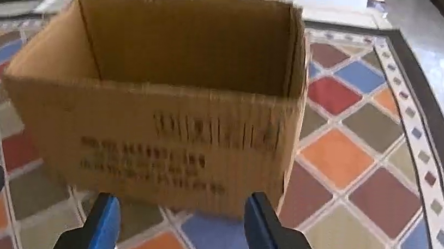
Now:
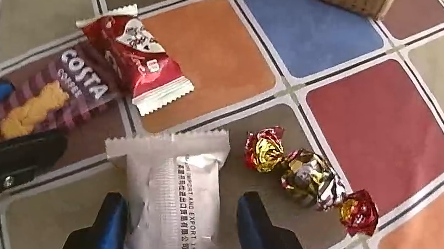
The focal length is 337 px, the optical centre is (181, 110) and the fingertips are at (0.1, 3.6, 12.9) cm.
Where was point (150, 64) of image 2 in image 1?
out of view
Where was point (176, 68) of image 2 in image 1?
out of view
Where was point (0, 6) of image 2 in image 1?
[19, 238]
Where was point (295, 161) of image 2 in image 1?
out of view
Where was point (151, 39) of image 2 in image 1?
out of view
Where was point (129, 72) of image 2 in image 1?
out of view
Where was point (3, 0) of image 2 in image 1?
[20, 233]
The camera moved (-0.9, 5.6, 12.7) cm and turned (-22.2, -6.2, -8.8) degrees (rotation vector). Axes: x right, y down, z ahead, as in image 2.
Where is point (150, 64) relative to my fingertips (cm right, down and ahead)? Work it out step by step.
Match in image 1: out of view, so can't triangulate
Estimated depth ≈ 14.4 cm
Right of the camera = (x - centre x) * depth / focal length = (150 - 181) * 14.4 / 337 = -1.3 cm
Down from the camera = (y - centre y) * depth / focal length = (64 - 110) * 14.4 / 337 = -2.0 cm
From the fingertips = (right, down, depth) - fingertips = (-1.3, -2.0, 14.4) - (0.1, 3.6, 12.9) = (-1.4, -5.6, 1.5) cm
Between the fingers? no
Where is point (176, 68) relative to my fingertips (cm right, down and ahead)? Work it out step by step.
Match in image 1: out of view, so can't triangulate
Estimated depth ≈ 15.2 cm
Right of the camera = (x - centre x) * depth / focal length = (176 - 181) * 15.2 / 337 = -0.2 cm
Down from the camera = (y - centre y) * depth / focal length = (68 - 110) * 15.2 / 337 = -1.9 cm
From the fingertips = (right, down, depth) - fingertips = (-0.2, -1.9, 15.2) - (0.1, 3.6, 12.9) = (-0.3, -5.5, 2.3) cm
Between the fingers? no
